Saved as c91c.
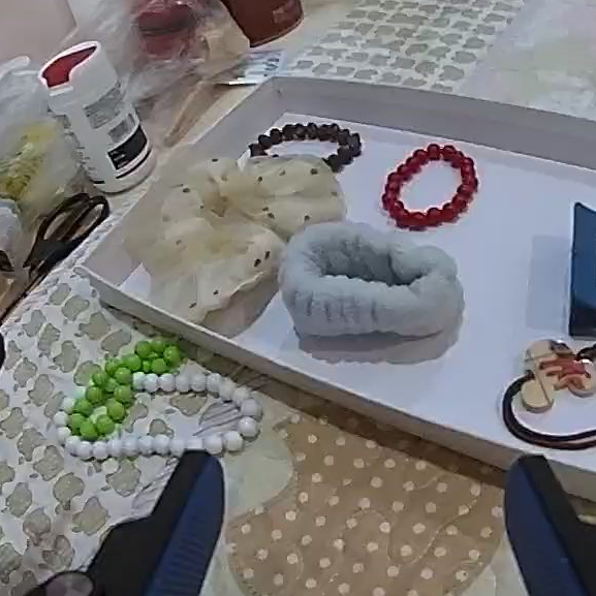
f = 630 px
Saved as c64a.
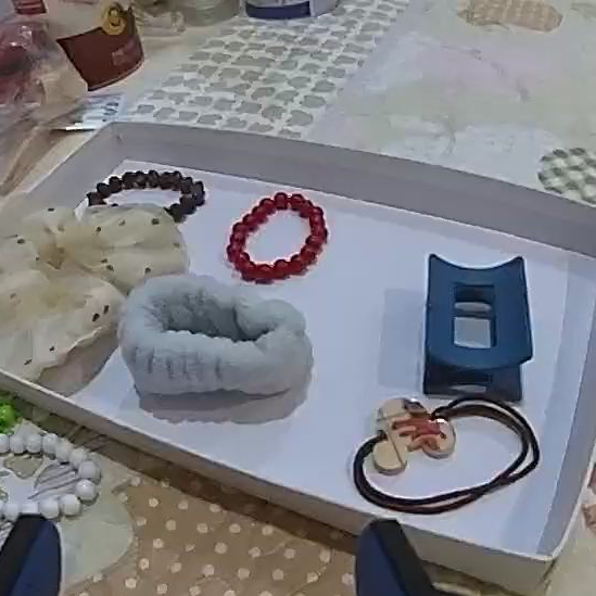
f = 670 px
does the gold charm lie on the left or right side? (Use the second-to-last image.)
Right.

